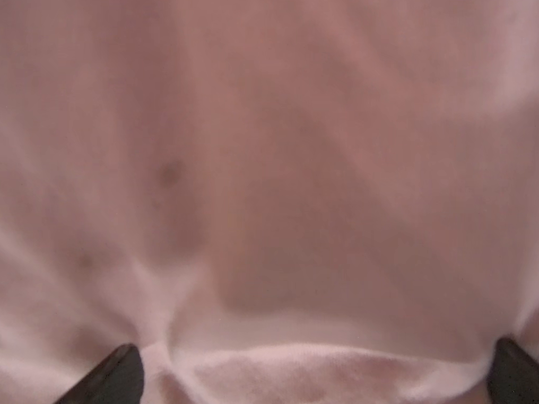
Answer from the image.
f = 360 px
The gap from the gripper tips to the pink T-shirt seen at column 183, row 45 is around 3.3 inches.
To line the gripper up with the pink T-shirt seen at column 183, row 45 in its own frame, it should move 1.2 inches left and 2.9 inches up.
